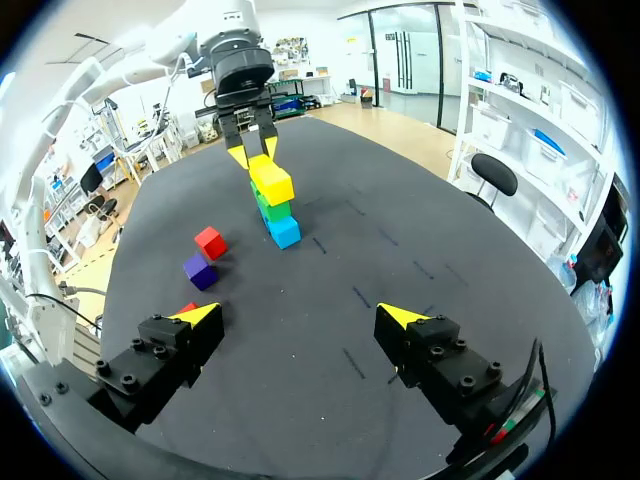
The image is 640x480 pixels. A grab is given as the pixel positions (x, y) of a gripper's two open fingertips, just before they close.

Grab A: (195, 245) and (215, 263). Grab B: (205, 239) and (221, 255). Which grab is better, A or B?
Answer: B

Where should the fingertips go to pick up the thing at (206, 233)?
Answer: [[194, 261], [230, 233]]

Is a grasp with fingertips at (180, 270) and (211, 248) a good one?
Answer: No

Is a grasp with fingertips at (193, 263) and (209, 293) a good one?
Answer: Yes

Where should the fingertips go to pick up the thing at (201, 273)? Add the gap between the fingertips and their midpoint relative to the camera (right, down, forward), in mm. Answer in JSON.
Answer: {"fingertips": [[188, 286], [218, 264]], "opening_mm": 52, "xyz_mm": [-133, 55, 247]}

